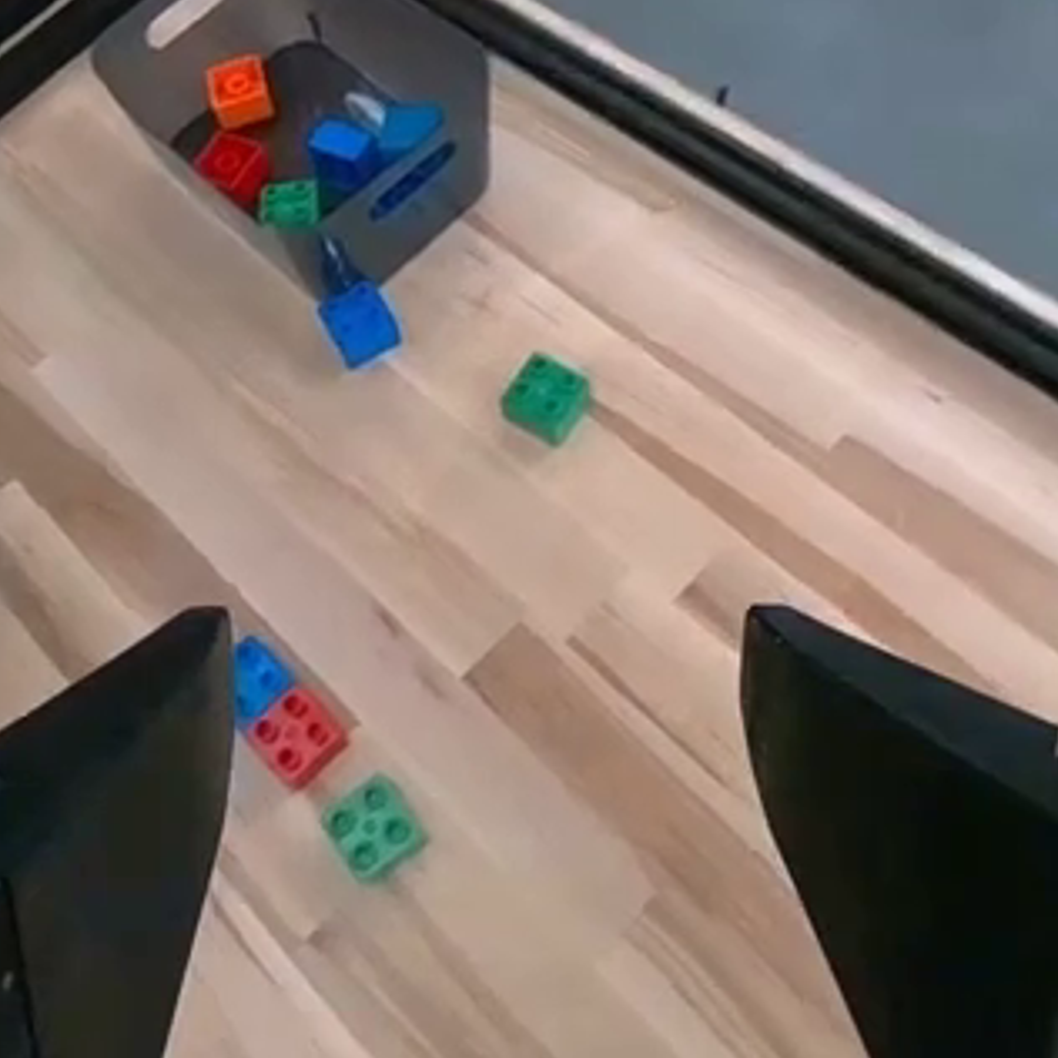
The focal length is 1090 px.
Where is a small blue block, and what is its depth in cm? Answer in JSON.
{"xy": [363, 329], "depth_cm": 54.7}
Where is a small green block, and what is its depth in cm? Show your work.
Pixel: (369, 825)
Opposite edges: (351, 795), (397, 865)
Size in pixels = √((397 − 351)² + (865 − 795)²) = 84 px
Real size ≈ 3.3 cm
Distance = focal length × real size ÷ size in pixels = 1090 × 3.3 ÷ 84 = 42.8 cm
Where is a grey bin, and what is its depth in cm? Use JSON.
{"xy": [343, 38], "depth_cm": 64.2}
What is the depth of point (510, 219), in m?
0.58
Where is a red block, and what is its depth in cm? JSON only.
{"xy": [296, 734], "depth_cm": 47.3}
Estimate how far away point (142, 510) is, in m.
0.55
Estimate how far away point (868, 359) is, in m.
0.51
